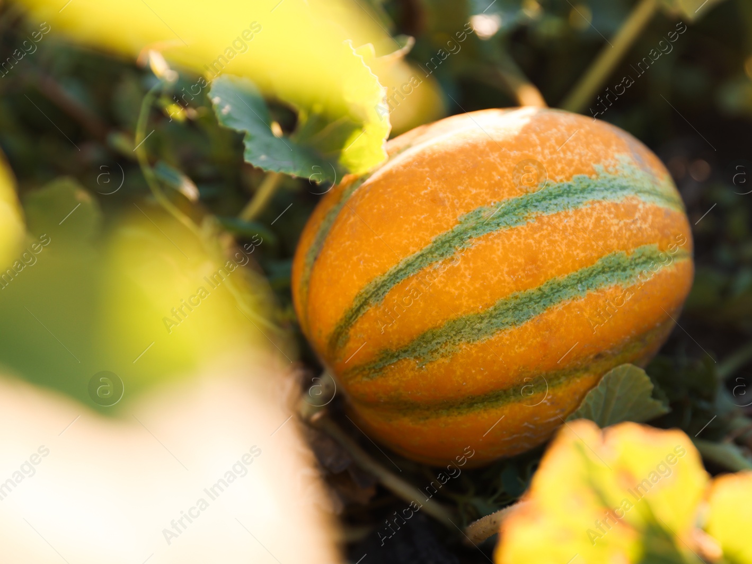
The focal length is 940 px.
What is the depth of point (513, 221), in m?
0.381
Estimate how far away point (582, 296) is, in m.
0.380
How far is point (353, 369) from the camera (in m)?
0.403
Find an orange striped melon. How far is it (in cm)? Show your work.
Location: (493, 277)
Opposite edges: (326, 362), (672, 182)
Apparent span = √((672 − 326)² + (362 − 182)²) = 390 px
Real span ≈ 16.1 cm
Depth = focal length × real span ÷ apparent span = 940 × 16.1 ÷ 390 = 38.8 cm
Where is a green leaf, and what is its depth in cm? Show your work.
Location: (258, 132)
Opposite edges: (213, 83), (309, 175)
Apparent span = √((309 − 213)² + (175 − 83)²) = 133 px
Real span ≈ 5.7 cm
Depth = focal length × real span ÷ apparent span = 940 × 5.7 ÷ 133 = 40.3 cm
